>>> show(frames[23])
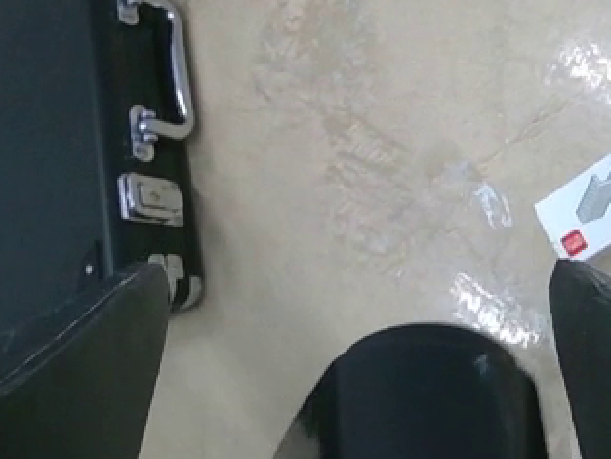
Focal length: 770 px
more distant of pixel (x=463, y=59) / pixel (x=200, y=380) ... Pixel (x=200, y=380)
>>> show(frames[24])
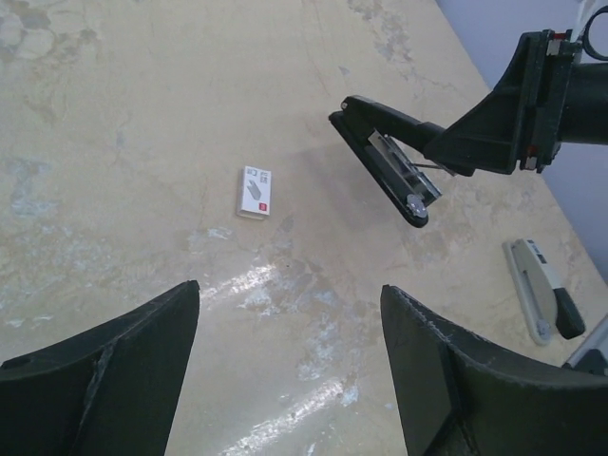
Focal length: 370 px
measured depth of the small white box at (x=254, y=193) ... 390 mm
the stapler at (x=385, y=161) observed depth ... 379 mm
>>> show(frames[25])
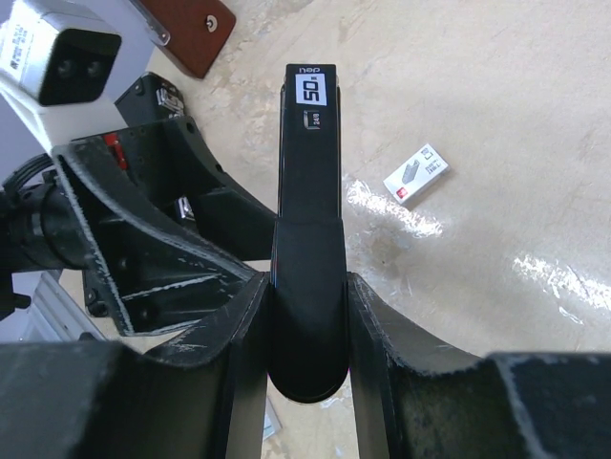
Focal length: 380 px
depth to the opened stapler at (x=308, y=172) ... 148 mm
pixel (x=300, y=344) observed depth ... 125 mm
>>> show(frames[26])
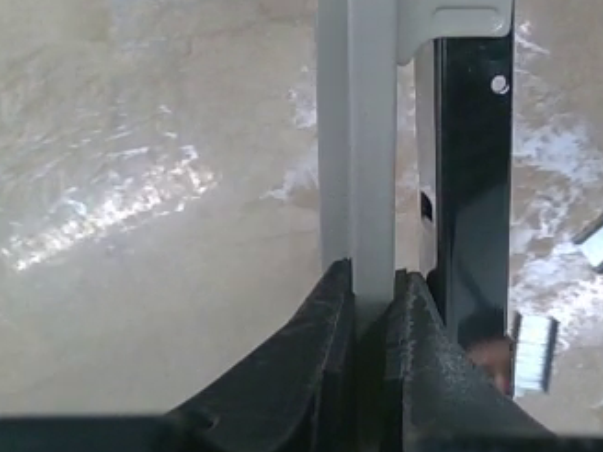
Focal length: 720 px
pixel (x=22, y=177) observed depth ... 246 mm
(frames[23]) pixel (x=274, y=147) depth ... 438 mm
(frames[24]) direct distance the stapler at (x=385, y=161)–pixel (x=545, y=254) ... 401 mm
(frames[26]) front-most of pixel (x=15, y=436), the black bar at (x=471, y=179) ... Pixel (x=15, y=436)
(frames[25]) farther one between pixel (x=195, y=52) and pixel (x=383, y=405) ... Pixel (x=195, y=52)
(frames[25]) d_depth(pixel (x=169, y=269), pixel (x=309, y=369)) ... 62 mm
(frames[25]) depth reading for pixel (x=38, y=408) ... 30 mm
